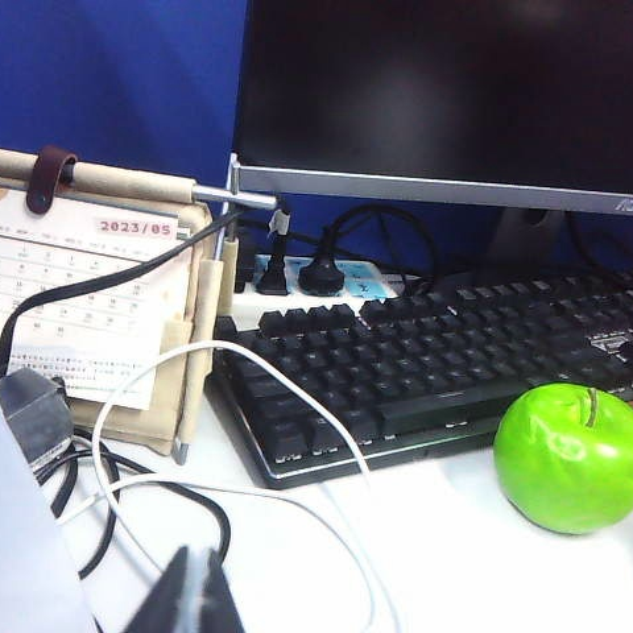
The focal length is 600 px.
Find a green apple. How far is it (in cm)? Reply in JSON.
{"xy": [574, 459], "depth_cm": 31.3}
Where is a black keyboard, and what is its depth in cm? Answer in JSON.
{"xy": [441, 363], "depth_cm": 41.2}
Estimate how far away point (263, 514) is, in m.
0.328
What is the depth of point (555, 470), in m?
0.316
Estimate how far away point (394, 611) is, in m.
0.287
